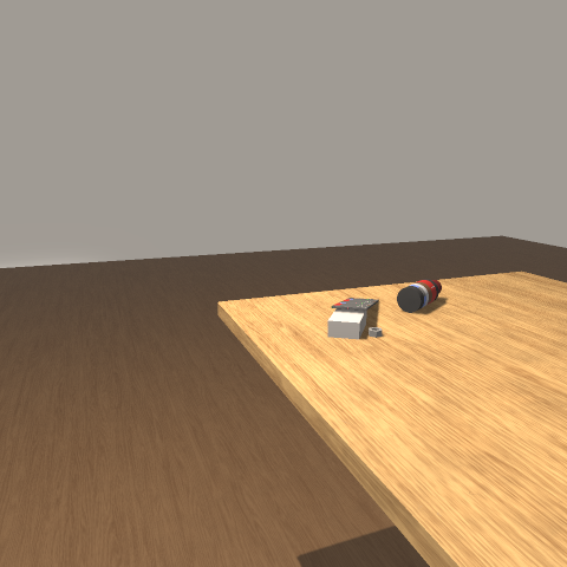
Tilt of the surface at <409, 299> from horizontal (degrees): 90
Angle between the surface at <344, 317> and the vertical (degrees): 88
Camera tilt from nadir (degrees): 77
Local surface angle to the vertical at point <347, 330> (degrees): 0
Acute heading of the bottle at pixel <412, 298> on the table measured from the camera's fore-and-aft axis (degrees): 38
